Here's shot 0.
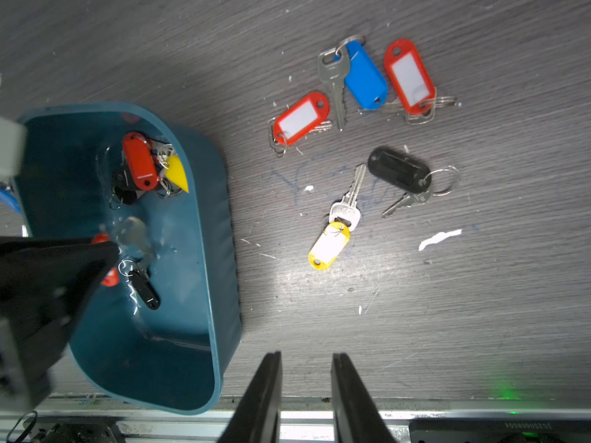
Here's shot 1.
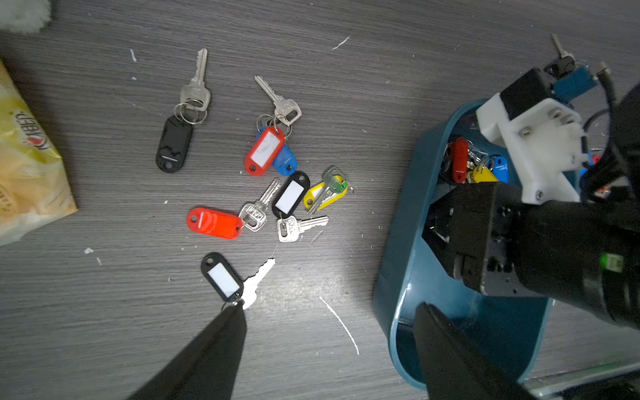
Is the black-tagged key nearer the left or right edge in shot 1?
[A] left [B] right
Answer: [A]
